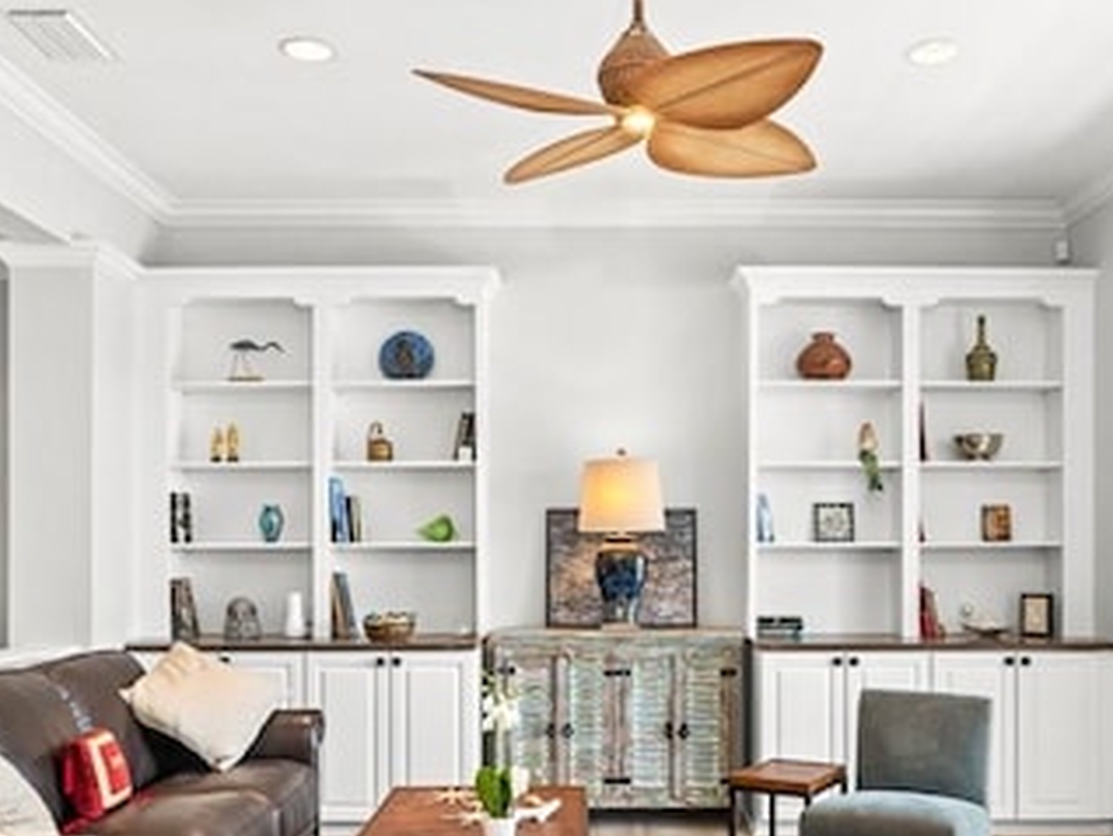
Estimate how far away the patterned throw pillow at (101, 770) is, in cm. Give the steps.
Opposite edges: (81, 734), (108, 813)
Physical span ≈ 27.0 cm
Span in pixels = sqrt((108 - 81)^2 + (813 - 734)^2) = 83 px
Focal length ≈ 1200 px
Depth = focal length * physical span / span in pixels = 1200 * 27.0 / 83 = 390.4 cm
